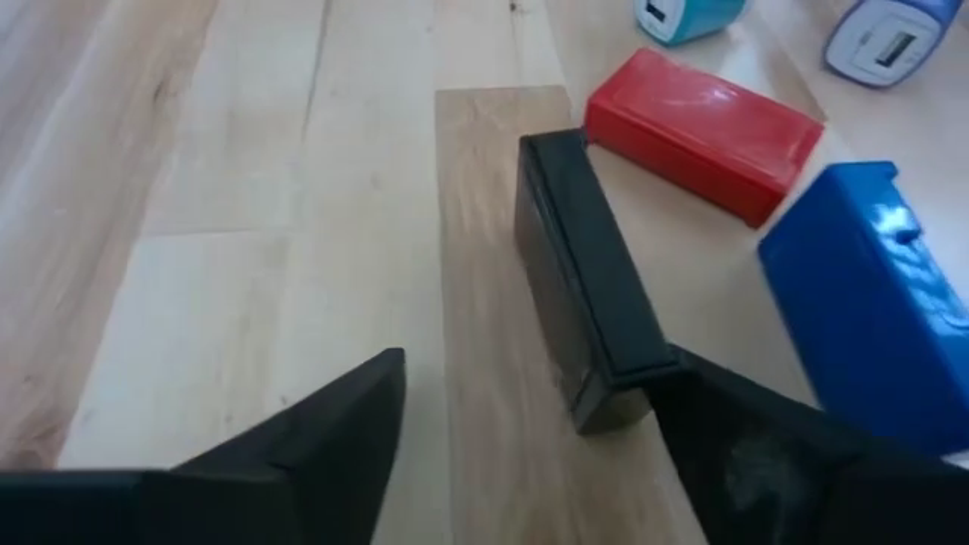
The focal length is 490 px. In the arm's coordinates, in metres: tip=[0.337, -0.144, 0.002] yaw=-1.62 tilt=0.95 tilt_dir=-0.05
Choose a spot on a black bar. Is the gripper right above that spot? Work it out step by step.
Black bar: pixel (583, 273)
Spot straight below the gripper: (529, 380)
Gap right in the image ≈ 0.008 m
Gap up in the image ≈ 0.006 m
Image right, in the arm's axes = (cos(yaw), sin(yaw)) = (cos(-1.62), sin(-1.62)) = (-0.049, -0.999)
Image up, in the arm's axes = (-sin(yaw), cos(yaw)) = (0.999, -0.049)
Move = gap right × image right + gap up × image up = 0.008 × (-0.049, -0.999) + 0.006 × (0.999, -0.049) = (0.006, -0.008) m
New position = tip + move = (0.337, -0.144) + (0.006, -0.008) = (0.343, -0.152) m
Distance to move = √(0.006² + (-0.008)²) = 0.010 m
Lined up (within 0.02 m)? 0.010 < 0.02, so yes
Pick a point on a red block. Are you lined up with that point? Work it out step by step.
Red block: pixel (704, 129)
Spot straight below the gripper: (529, 380)
Gap right in the image ≈ 0.053 m
Gap up in the image ≈ 0.069 m
Image right, in the arm's axes = (cos(yaw), sin(yaw)) = (cos(-1.62), sin(-1.62)) = (-0.049, -0.999)
Image up, in the arm's axes = (-sin(yaw), cos(yaw)) = (0.999, -0.049)
Move = gap right × image right + gap up × image up = 0.053 × (-0.049, -0.999) + 0.069 × (0.999, -0.049) = (0.066, -0.056) m
New position = tip + move = (0.337, -0.144) + (0.066, -0.056) = (0.403, -0.200) m
Distance to move = √(0.066² + (-0.056)²) = 0.087 m
Lined up (within 0.02 m)? 0.087 ≥ 0.02, so no
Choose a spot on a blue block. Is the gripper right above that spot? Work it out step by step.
Blue block: pixel (877, 309)
Spot straight below the gripper: (529, 380)
Gap right in the image ≈ 0.070 m
Gap up in the image ≈ 0.004 m
Image right, in the arm's axes = (cos(yaw), sin(yaw)) = (cos(-1.62), sin(-1.62)) = (-0.049, -0.999)
Image up, in the arm's axes = (-sin(yaw), cos(yaw)) = (0.999, -0.049)
Move = gap right × image right + gap up × image up = 0.070 × (-0.049, -0.999) + 0.004 × (0.999, -0.049) = (0.001, -0.070) m
New position = tip + move = (0.337, -0.144) + (0.001, -0.070) = (0.338, -0.214) m
Distance to move = √(0.001² + (-0.070)²) = 0.070 m
Lined up (within 0.02 m)? 0.070 ≥ 0.02, so no
